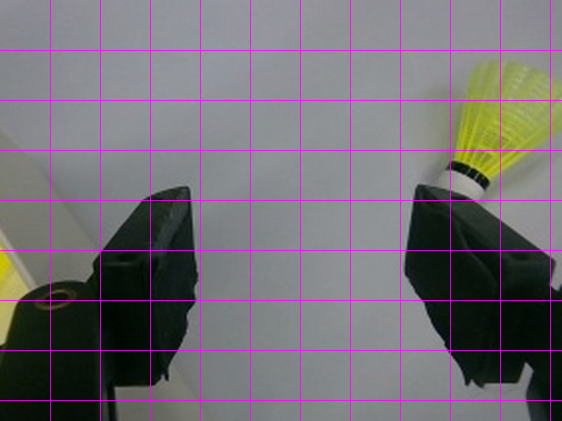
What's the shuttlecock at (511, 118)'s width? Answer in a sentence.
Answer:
It measures about 5.1 centimeters.
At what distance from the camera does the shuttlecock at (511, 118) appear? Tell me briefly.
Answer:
About 23.6 centimeters.
